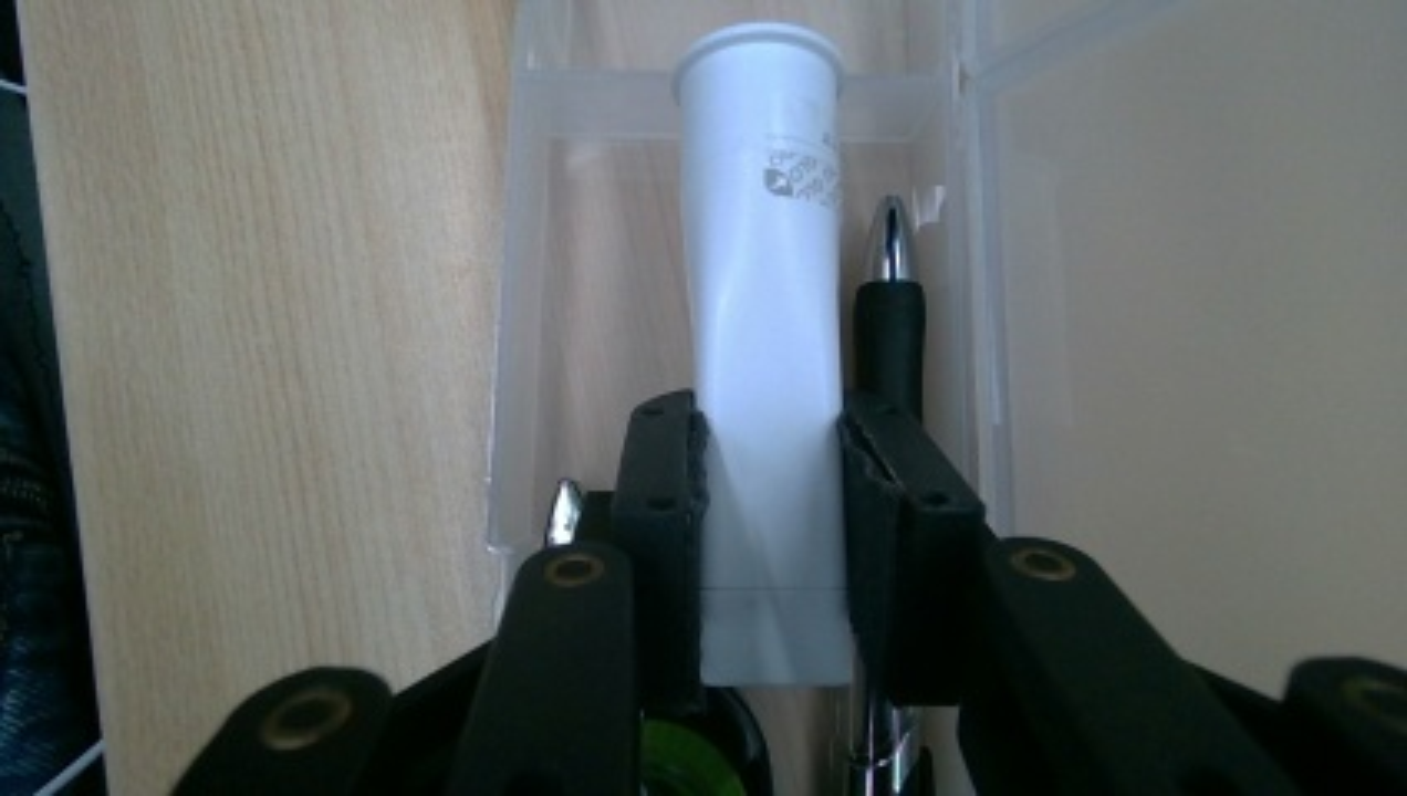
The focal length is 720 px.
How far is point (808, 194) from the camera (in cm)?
8.4
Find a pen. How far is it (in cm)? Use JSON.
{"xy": [894, 333], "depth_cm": 11.7}
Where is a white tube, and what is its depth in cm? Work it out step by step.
Pixel: (761, 300)
Edge pixels: (694, 355), (837, 353)
Span in pixels = sqrt((837 - 694)^2 + (355 - 353)^2) = 143 px
Physical span ≈ 1.7 cm
Distance from the camera = focal length * physical span / span in pixels = 720 * 1.7 / 143 = 8.6 cm
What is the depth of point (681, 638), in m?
0.07
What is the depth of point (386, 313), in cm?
12.8
